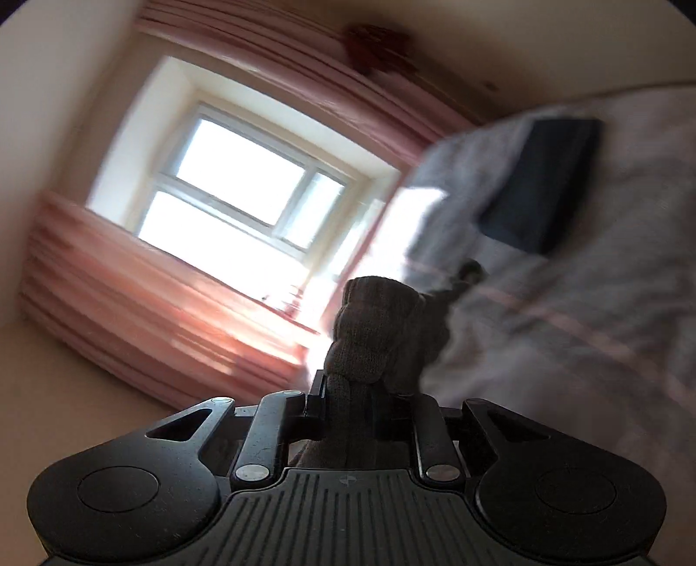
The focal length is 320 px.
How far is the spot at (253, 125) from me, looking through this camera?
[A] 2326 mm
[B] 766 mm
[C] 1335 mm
A
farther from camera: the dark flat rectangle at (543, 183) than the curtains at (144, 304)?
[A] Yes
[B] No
B
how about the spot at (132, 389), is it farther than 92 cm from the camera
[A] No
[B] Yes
B
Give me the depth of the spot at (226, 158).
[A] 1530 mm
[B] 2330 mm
B
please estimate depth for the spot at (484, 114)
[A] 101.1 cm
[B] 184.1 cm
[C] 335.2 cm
B
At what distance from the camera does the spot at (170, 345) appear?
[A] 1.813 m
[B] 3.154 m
A
